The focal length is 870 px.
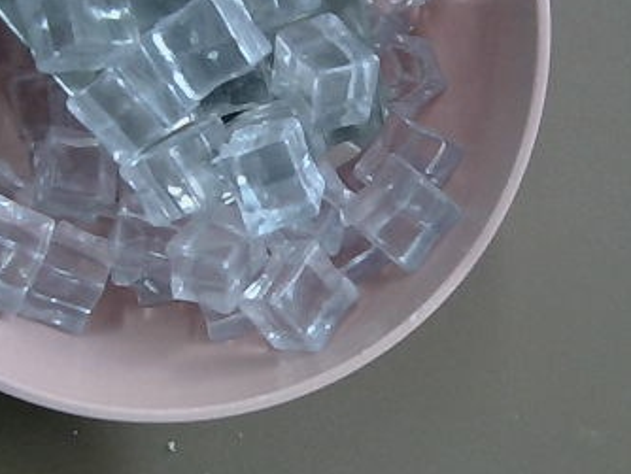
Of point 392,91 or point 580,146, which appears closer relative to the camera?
point 392,91

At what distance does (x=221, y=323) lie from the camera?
265 mm

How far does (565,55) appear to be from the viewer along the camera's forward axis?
0.33 metres

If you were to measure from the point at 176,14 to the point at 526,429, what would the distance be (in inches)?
8.13

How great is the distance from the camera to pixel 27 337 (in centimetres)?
24.9

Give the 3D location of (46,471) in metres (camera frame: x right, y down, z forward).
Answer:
(-0.098, 0.086, 0.320)

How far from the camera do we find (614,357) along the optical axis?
0.34 m

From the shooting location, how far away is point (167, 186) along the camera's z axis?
23.7 centimetres

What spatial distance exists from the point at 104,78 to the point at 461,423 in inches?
7.42

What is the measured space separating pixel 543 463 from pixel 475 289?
73 mm

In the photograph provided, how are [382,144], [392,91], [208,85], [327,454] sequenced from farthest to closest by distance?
1. [327,454]
2. [392,91]
3. [382,144]
4. [208,85]

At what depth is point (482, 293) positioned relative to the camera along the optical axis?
12.99 inches

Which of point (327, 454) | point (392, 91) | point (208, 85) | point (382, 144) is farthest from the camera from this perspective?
point (327, 454)

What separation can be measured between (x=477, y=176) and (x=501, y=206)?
0.02m

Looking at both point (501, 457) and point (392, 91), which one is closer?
point (392, 91)

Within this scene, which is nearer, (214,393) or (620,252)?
(214,393)

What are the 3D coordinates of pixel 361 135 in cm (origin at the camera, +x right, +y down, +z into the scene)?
(1.3, -2.8, 24.3)

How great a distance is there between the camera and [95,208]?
263 millimetres

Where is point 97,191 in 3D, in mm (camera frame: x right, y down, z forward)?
(-65, -14, 262)

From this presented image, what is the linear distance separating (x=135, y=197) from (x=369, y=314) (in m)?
0.08

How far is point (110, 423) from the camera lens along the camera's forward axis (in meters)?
0.32

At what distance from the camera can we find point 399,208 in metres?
0.25

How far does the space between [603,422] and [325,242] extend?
0.508 ft
